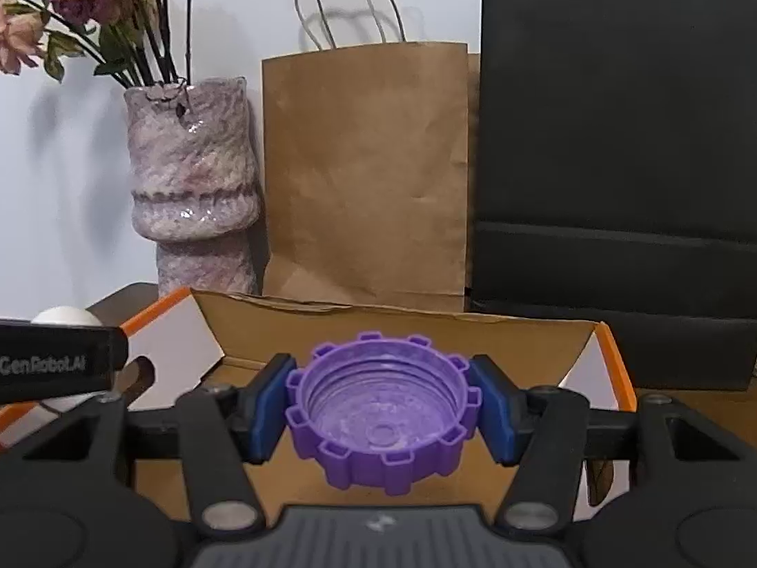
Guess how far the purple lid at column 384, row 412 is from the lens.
5.1 inches.

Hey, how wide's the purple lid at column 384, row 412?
1.8 inches.

